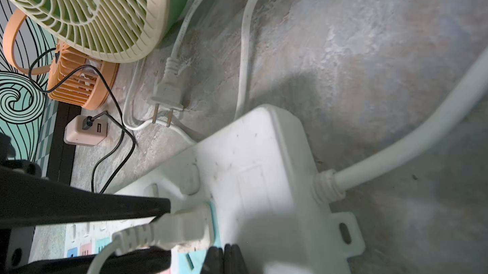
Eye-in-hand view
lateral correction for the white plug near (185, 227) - 0.018 m to the left
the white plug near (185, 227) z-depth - 0.113 m
